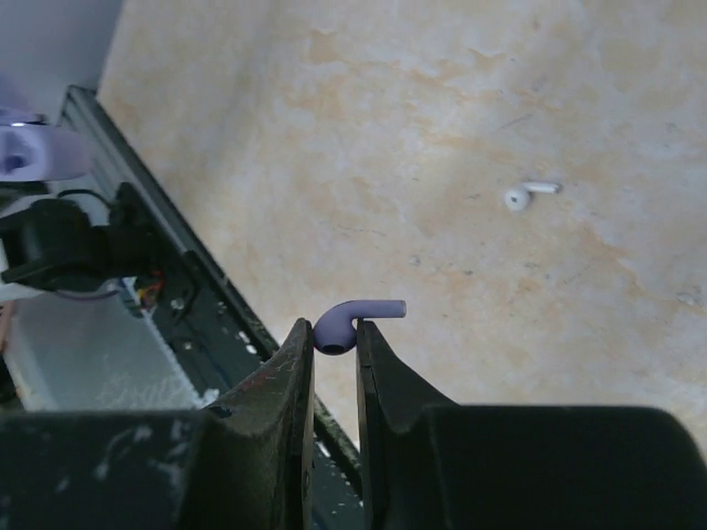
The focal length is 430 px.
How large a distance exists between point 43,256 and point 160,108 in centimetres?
21.7

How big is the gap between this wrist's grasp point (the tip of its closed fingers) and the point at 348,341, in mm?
12

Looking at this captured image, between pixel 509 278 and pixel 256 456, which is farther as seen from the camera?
pixel 509 278

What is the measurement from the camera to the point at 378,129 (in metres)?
0.344

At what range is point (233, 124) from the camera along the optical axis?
0.440m

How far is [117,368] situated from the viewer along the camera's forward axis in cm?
60.8

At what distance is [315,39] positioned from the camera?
37.2 cm

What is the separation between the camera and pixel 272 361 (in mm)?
103

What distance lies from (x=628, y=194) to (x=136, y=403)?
0.608m

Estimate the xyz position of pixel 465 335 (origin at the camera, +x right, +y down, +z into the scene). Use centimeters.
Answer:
(8.2, 4.9, 31.7)

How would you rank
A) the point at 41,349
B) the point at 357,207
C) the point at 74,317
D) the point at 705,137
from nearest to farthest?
the point at 705,137
the point at 357,207
the point at 74,317
the point at 41,349

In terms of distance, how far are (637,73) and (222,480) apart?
11.76 inches

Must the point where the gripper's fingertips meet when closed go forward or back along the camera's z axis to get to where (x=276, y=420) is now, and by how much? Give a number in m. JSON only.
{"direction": "back", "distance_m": 0.083}

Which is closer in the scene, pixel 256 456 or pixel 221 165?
pixel 256 456

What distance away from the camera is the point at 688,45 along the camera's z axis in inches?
9.07

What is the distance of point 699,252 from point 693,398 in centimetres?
8.2

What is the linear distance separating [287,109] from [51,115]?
0.481 m

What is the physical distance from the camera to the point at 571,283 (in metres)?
0.273

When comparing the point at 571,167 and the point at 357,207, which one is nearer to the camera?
the point at 571,167

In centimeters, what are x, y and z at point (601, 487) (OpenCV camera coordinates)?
(1.8, 1.6, 3.1)

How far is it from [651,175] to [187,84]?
17.78 inches

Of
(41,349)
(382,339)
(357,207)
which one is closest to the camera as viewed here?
(382,339)

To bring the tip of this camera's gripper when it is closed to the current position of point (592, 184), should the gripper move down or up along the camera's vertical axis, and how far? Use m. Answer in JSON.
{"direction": "up", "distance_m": 0.071}

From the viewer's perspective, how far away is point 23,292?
42.5 cm

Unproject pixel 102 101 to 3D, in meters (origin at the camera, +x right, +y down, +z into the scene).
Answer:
(-0.345, -0.230, 0.588)

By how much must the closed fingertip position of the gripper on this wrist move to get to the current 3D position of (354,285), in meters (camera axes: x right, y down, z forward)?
(0.004, -0.006, 0.221)

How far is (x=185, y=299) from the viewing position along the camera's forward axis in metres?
0.498
